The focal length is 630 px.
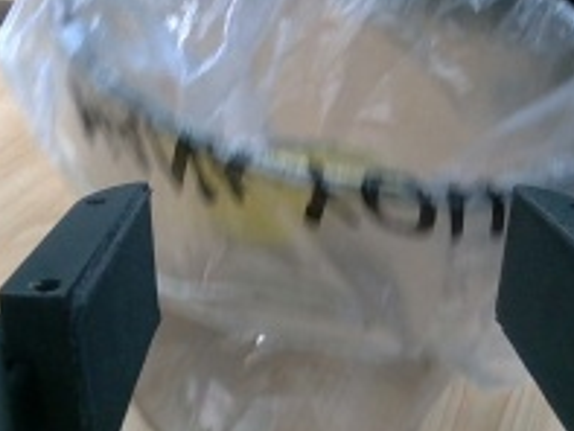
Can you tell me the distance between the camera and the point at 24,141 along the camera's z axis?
0.37 m

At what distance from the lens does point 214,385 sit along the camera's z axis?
264 millimetres

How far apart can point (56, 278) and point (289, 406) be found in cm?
19.9

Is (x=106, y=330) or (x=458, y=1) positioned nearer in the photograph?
(x=106, y=330)

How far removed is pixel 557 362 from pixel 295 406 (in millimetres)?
183

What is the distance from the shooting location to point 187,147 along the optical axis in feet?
0.47

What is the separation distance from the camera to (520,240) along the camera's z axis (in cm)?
10.3

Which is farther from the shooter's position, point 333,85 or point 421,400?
point 421,400

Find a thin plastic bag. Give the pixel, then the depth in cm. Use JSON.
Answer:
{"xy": [319, 88], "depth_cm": 24.6}

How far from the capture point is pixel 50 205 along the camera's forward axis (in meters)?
0.34

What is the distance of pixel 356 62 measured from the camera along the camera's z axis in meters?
0.25

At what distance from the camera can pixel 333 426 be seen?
257mm

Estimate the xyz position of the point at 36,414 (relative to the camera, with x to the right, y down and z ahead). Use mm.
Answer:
(-31, 25, 77)

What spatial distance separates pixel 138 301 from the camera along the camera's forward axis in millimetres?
98

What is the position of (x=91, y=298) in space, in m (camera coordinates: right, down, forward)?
(-0.024, 0.010, 0.078)

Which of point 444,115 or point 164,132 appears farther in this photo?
point 444,115

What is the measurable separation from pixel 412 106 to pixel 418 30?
0.03 meters

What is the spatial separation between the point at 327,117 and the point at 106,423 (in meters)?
0.18
